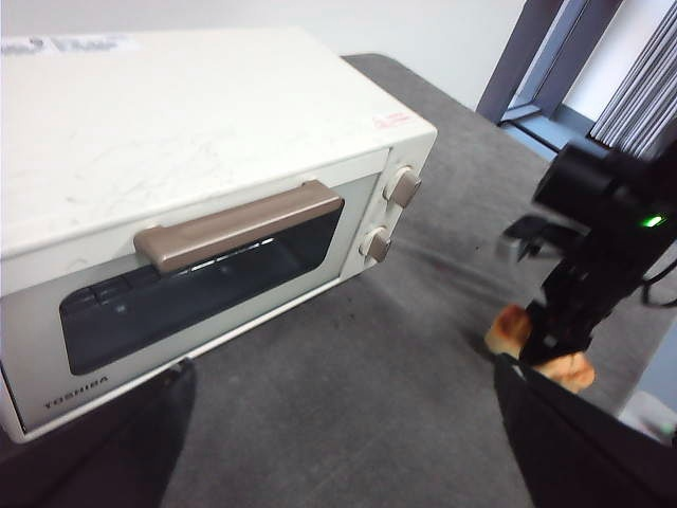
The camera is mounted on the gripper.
greater camera distance (the oven seen at (190,127), the surface at (426,236)): The surface at (426,236)
depth diff the surface at (643,308) - the surface at (11,383): 413 millimetres
real distance the surface at (11,383) to the oven seen at (190,127): 189 millimetres
viewer distance to the surface at (474,450): 449 millimetres
camera depth of the surface at (430,412): 465 millimetres
the surface at (170,120) distance to camera: 321 millimetres
the surface at (92,491) depth: 81 millimetres
the surface at (92,491) distance from the surface at (643,308): 771 millimetres
